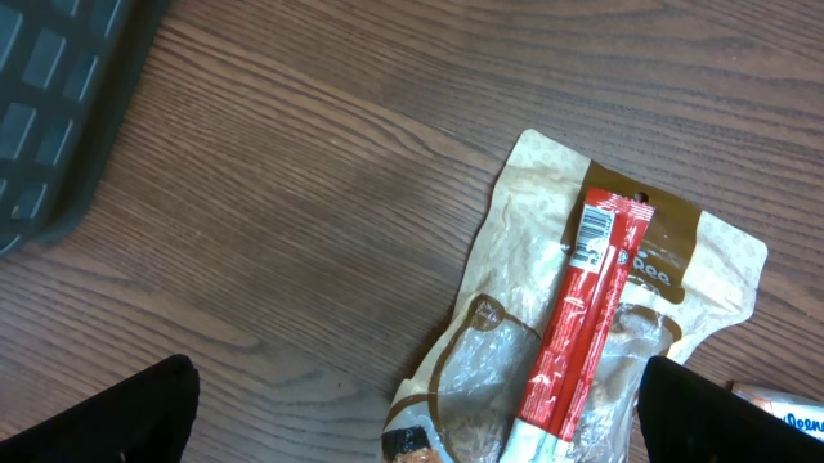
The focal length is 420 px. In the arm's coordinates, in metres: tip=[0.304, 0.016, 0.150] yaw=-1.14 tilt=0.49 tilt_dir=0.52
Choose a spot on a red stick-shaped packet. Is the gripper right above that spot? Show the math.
Red stick-shaped packet: pixel (616, 217)
Where the gripper would land: (423, 297)
Offset right in the image ≈ 0.099 m
Offset up in the image ≈ 0.047 m
Image right, in the arm's axes = (cos(yaw), sin(yaw)) = (cos(-1.14), sin(-1.14)) = (0.418, -0.909)
Image up, in the arm's axes = (-sin(yaw), cos(yaw)) = (0.909, 0.418)
Move = offset right × image right + offset up × image up = 0.099 × (0.418, -0.909) + 0.047 × (0.909, 0.418) = (0.084, -0.070) m
New position = tip + move = (0.304, 0.016) + (0.084, -0.070) = (0.388, -0.054) m
Length of the move = √(0.084² + (-0.070)²) = 0.109 m
Lined up (within 0.02 m)? 0.109 ≥ 0.02, so no
